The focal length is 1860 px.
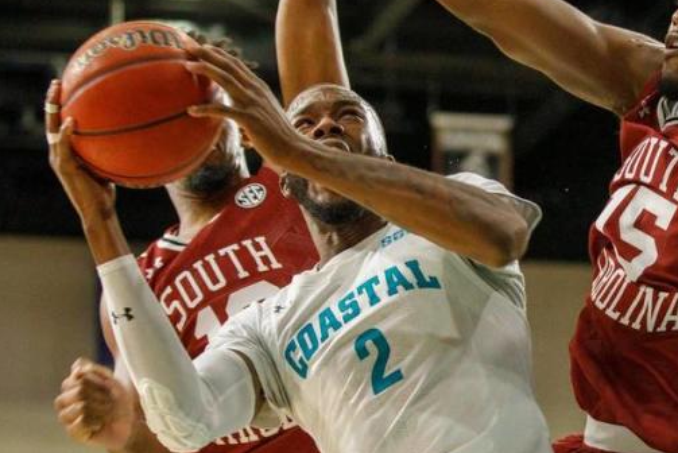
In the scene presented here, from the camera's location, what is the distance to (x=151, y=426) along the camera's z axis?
4.12 meters

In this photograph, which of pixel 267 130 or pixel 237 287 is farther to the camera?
pixel 237 287

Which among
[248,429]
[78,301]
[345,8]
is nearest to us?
[248,429]

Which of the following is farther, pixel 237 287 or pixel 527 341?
pixel 237 287

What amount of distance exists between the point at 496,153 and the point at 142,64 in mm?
12093

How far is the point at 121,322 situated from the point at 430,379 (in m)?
0.67

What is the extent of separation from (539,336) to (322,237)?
626 inches

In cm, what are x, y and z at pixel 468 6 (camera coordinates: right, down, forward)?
(33, -57, 479)

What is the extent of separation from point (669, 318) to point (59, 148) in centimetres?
142

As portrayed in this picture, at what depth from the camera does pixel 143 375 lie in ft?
13.1

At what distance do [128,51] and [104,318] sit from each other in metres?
0.85

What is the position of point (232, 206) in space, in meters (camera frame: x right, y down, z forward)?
(-0.32, -0.06, 5.60)

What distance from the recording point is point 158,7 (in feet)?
53.6

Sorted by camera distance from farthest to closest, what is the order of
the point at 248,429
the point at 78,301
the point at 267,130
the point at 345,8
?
1. the point at 78,301
2. the point at 345,8
3. the point at 248,429
4. the point at 267,130

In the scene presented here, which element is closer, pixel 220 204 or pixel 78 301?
pixel 220 204

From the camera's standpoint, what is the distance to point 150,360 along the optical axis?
3.98m

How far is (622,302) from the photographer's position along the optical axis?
170 inches

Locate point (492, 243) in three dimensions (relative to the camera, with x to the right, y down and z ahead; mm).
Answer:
(325, 36, 3926)

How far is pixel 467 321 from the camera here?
13.5 feet

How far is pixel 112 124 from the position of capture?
4.14m

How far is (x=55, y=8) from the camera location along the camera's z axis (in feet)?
53.4

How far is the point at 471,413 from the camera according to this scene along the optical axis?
13.1 ft

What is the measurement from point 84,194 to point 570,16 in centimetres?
138
